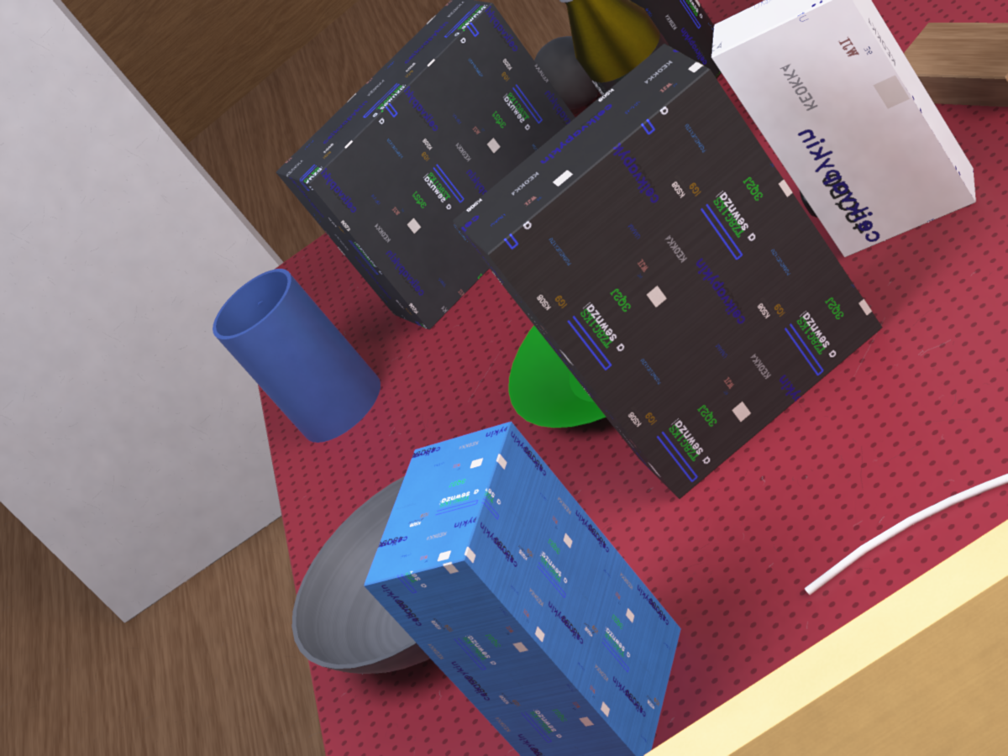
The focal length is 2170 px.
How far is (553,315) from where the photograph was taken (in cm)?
120.1

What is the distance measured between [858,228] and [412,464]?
364mm

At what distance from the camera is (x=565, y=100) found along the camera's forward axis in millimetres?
1680

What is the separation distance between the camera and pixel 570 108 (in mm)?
1693

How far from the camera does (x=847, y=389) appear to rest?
4.130ft

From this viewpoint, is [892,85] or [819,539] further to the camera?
[892,85]

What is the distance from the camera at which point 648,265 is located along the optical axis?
3.970 ft

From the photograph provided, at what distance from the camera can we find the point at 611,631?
3.721 feet

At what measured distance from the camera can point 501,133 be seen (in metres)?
1.585

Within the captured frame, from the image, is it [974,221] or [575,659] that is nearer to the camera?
[575,659]

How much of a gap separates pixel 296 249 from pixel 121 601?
0.868 metres

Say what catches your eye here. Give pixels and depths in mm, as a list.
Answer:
- mug (296,355): 1521 mm

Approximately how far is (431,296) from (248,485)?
1.694 meters

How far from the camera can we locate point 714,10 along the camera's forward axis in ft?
5.556

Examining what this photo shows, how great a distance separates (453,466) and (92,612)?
2395 millimetres

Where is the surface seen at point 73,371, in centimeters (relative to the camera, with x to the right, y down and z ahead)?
(-61.2, -0.9, 308.8)

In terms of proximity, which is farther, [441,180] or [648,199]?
[441,180]

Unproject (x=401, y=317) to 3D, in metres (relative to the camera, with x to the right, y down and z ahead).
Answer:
(-0.077, -0.046, 1.628)
